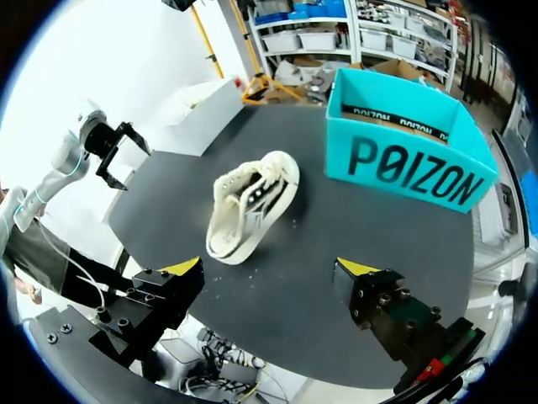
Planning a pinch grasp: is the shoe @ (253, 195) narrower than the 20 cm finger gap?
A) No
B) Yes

B) Yes

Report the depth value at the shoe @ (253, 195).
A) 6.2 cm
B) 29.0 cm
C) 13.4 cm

B) 29.0 cm

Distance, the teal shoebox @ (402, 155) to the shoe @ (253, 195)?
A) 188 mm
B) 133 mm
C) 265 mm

C) 265 mm

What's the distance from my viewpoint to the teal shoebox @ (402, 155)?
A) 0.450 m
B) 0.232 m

B) 0.232 m

